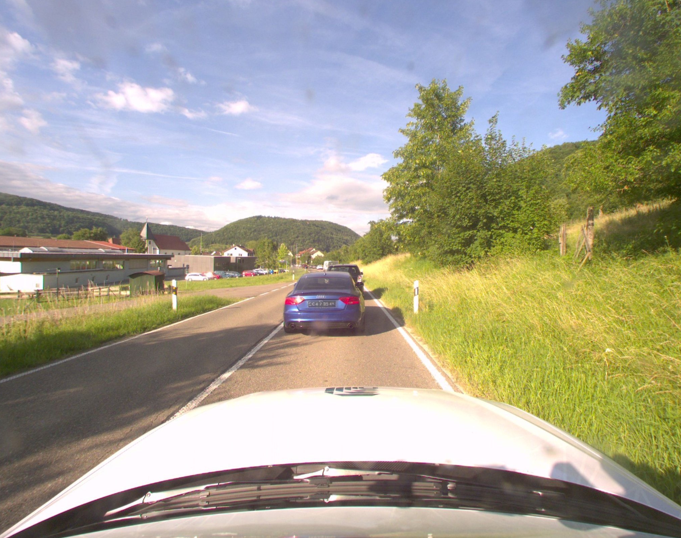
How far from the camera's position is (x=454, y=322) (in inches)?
270

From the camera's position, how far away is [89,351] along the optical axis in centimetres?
598

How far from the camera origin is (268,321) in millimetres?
9060

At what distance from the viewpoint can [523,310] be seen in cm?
705

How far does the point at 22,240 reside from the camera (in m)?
64.5

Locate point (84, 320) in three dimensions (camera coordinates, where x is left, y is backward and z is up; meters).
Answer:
(6.68, -8.69, -1.33)

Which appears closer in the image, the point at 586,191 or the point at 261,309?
the point at 586,191

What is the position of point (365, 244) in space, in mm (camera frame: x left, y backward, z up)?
(-4930, -63416, 4661)

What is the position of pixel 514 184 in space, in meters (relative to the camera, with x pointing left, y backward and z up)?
(-8.14, -14.98, 3.92)

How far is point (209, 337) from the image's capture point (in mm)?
7060

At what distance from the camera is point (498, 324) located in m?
6.18

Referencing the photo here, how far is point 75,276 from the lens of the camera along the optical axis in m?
48.0

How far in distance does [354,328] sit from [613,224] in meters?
15.1

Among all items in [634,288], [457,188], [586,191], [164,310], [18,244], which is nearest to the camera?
[634,288]

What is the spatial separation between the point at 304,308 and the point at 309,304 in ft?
1.07

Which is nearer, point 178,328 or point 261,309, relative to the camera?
point 178,328

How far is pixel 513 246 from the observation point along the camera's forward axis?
49.1 ft

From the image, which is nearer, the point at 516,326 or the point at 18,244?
the point at 516,326

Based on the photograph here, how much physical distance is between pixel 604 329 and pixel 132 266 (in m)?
72.7

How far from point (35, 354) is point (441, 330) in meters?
7.13

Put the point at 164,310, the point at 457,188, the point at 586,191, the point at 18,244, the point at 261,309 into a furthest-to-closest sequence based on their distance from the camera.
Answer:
the point at 18,244 > the point at 457,188 > the point at 261,309 > the point at 164,310 > the point at 586,191

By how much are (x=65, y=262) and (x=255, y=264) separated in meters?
27.2

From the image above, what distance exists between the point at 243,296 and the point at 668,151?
1681 cm
